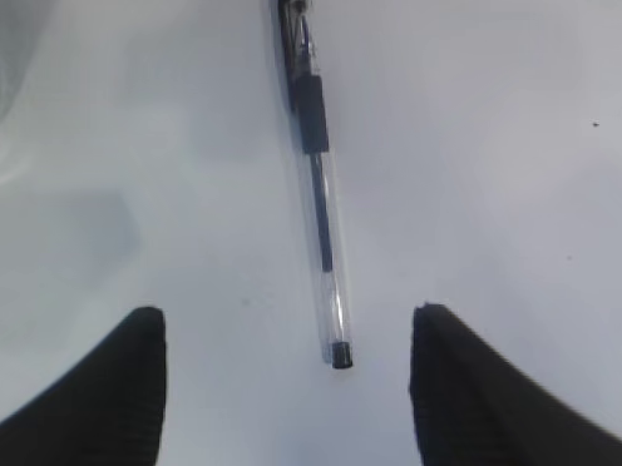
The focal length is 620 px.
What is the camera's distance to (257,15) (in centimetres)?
23.1

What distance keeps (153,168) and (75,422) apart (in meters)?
0.154

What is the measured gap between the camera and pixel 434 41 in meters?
0.250

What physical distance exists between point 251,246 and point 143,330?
129mm

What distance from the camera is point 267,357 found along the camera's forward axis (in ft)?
0.777

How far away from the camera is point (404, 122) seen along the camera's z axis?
248 millimetres

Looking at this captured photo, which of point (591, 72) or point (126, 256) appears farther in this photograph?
point (591, 72)

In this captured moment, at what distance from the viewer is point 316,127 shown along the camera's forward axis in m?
0.234

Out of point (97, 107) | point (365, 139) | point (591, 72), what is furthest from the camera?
point (591, 72)

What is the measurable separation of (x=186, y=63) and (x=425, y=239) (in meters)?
0.117

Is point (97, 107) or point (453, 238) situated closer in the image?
point (97, 107)

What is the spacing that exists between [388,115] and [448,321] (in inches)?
5.84

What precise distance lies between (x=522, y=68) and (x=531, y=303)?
3.88 inches

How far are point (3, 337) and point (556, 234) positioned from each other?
0.718ft

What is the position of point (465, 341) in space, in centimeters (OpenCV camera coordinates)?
(2.5, 1.8, 10.4)

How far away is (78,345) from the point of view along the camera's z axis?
0.219m

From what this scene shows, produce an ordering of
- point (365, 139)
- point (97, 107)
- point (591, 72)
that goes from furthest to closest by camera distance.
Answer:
point (591, 72) → point (365, 139) → point (97, 107)

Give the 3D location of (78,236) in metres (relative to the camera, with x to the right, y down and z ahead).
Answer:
(-0.083, 0.001, 0.217)

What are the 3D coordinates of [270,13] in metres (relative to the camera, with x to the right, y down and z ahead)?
(-0.016, -0.085, 0.232)

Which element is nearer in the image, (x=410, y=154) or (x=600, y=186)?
(x=410, y=154)

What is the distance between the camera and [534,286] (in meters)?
0.265

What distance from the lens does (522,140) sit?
0.262 m

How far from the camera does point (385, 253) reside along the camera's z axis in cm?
24.8
